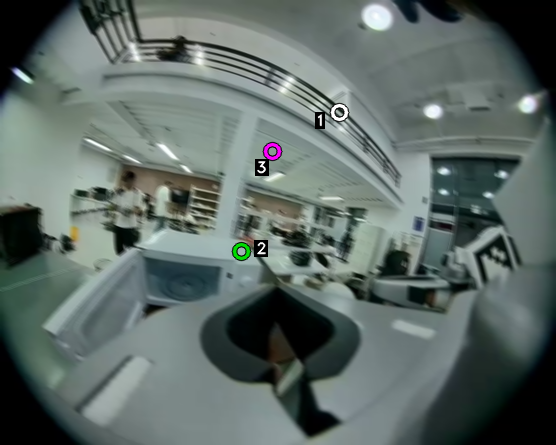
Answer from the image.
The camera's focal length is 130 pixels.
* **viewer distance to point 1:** 2.1 m.
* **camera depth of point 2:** 0.5 m.
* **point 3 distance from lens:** 2.7 m.
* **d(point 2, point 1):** 3.2 m.
